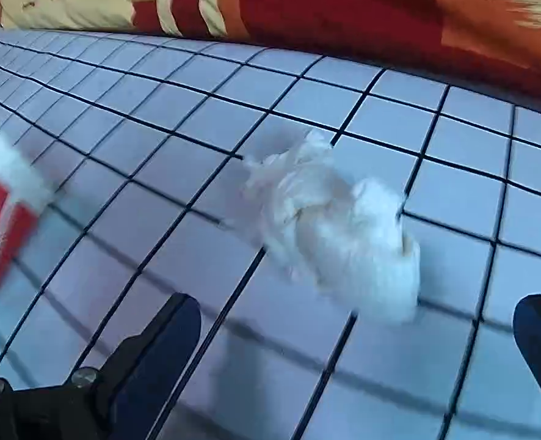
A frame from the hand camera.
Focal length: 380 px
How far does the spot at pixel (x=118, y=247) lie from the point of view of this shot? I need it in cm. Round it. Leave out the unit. 17
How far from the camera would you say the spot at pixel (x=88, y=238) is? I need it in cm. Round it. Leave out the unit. 17
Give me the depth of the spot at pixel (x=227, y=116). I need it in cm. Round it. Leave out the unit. 21
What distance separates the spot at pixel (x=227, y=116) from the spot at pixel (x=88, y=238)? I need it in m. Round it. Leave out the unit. 0.10
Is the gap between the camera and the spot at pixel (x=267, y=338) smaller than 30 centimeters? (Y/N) Y.
